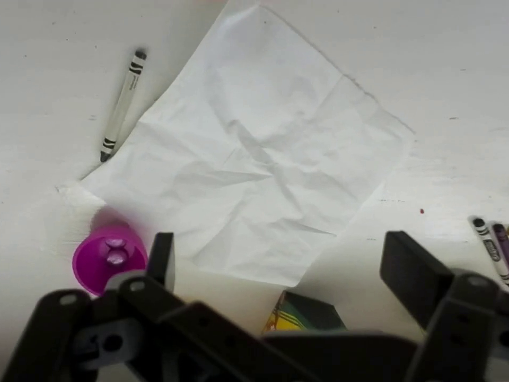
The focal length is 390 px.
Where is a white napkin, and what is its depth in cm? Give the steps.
Position in the image: (264, 146)
Edges: (167, 90), (340, 231)
Apparent size = sqrt((340 - 167)^2 + (231 - 90)^2) = 223 px
True size: about 19.6 cm
Distance from the camera = focal length * true size / apparent size = 390 * 19.6 / 223 = 34.3 cm
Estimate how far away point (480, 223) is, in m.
0.35
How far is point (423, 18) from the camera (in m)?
0.29
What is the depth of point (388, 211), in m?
0.35
